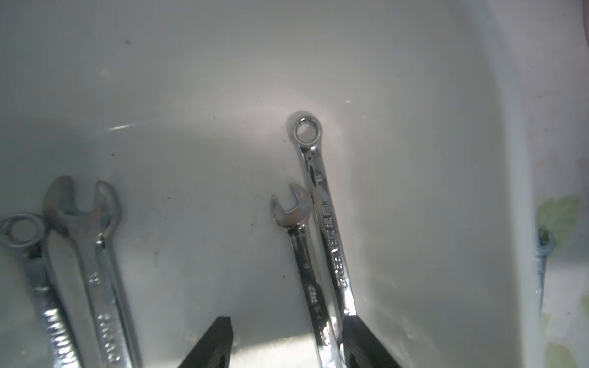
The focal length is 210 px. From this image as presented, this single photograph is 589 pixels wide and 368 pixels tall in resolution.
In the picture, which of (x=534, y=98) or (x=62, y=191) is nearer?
(x=62, y=191)

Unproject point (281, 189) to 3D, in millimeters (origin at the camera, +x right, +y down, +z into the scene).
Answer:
(-6, 3, 99)

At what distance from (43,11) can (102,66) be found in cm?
2.6

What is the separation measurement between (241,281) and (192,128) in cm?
6.8

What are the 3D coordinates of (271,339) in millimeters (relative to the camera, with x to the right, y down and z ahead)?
(-11, 71, 98)

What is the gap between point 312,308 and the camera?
3.97 inches

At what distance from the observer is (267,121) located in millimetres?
97

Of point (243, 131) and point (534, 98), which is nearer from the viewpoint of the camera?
point (243, 131)

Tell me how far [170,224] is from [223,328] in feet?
0.154

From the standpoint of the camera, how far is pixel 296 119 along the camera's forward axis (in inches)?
3.89

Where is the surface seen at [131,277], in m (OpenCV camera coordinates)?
(-0.072, 0.038, 0.088)

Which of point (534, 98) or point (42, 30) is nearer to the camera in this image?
point (42, 30)

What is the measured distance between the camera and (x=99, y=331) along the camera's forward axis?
85 mm

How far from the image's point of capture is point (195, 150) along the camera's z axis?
92mm

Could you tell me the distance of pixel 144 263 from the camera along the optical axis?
0.292 feet

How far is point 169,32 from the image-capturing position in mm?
89

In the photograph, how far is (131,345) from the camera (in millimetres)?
88

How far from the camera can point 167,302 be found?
0.090m

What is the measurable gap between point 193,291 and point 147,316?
2.2 cm

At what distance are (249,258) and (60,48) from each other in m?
0.110

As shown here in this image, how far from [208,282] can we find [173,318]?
2.2 cm
